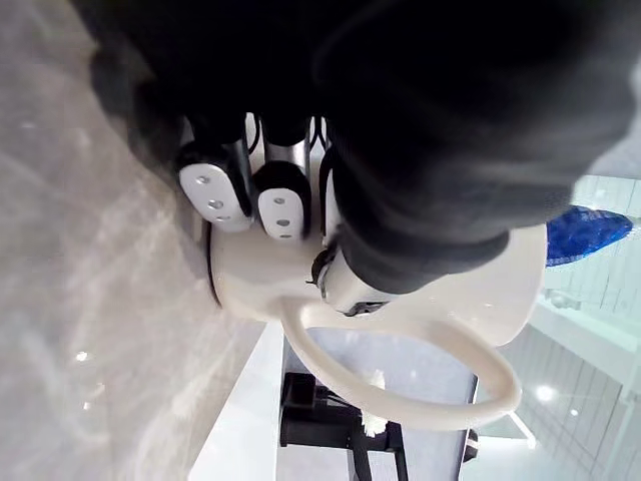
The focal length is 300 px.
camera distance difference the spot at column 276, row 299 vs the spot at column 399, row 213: 3.2 inches
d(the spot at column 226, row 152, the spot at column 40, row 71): 2.2 inches
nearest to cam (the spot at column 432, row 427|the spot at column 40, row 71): the spot at column 40, row 71
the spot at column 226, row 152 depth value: 3.6 inches
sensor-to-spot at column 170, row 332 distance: 3.4 inches
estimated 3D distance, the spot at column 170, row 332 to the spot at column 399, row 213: 2.9 inches
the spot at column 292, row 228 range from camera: 4.6 inches
